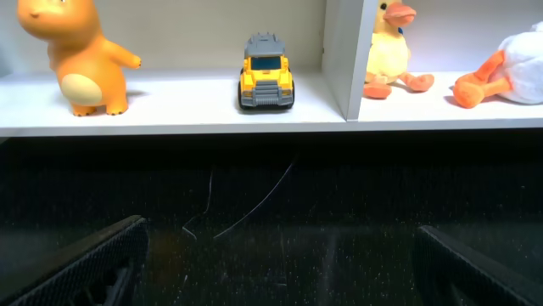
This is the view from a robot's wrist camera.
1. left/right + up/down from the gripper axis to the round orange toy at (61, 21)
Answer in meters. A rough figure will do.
It's 0.20 m left and 0.07 m up in the gripper's frame.
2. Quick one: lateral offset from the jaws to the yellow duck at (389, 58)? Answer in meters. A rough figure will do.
From here, 0.13 m right.
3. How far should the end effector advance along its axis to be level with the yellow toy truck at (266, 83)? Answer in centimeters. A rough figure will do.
That'd be 22 cm.
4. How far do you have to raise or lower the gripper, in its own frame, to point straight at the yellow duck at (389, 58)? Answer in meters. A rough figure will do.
In the tool frame, the vertical correction needed to align with the yellow duck at (389, 58) is 0.03 m up.
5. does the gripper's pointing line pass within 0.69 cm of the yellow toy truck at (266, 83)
No
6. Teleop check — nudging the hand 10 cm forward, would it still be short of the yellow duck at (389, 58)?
Yes
